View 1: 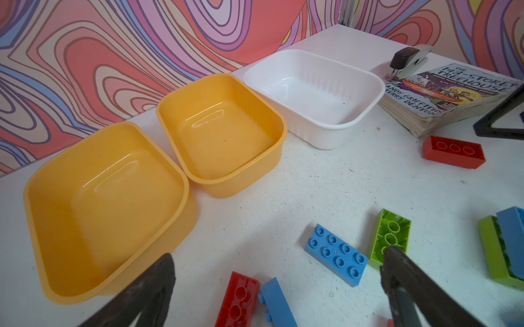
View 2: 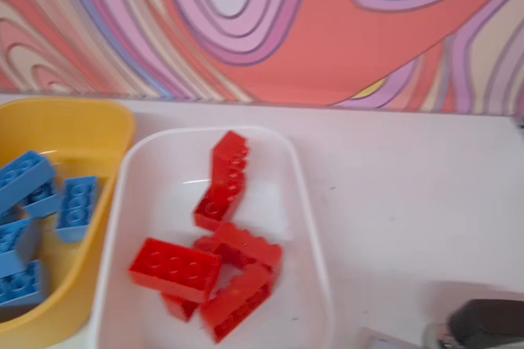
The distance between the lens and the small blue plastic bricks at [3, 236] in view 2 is 31.4 cm.
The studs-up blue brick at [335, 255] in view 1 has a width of 3.4 cm.
